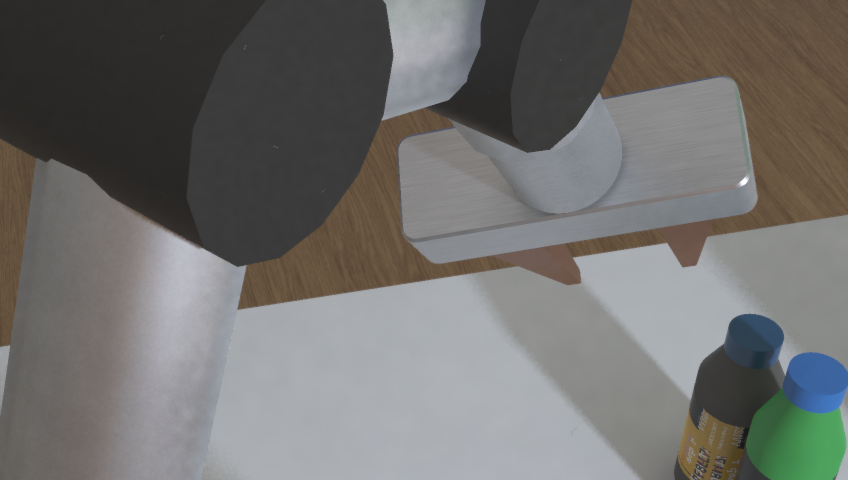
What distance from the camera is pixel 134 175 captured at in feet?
0.927

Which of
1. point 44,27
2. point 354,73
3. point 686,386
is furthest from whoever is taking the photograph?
point 686,386

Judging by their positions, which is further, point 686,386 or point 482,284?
point 482,284

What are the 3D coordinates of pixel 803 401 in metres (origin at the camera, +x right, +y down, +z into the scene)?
(0.187, 0.080, 0.653)

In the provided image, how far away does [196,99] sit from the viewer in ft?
0.877

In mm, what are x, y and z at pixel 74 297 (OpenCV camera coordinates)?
(-82, 13, 310)

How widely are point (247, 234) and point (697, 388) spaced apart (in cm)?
49.1

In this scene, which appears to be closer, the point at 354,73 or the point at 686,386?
the point at 354,73

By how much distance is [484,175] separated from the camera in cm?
54.7

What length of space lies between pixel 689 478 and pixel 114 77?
1.867 feet

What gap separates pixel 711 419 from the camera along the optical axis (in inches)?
28.98

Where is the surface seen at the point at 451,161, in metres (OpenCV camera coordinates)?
(0.012, -0.033, 0.553)

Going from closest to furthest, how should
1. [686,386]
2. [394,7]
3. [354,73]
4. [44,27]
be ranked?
1. [44,27]
2. [354,73]
3. [394,7]
4. [686,386]

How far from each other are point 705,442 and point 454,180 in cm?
28.3

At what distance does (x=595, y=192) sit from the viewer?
518 mm

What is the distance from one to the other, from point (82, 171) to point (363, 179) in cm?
224.6

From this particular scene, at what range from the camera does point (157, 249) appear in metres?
0.305

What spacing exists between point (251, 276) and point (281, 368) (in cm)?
147.4

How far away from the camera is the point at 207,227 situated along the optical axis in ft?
0.935

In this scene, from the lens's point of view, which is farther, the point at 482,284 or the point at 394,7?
the point at 482,284

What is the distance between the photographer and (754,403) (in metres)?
0.721

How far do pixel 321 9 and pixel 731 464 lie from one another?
531 millimetres

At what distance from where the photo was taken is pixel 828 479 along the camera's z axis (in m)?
0.678
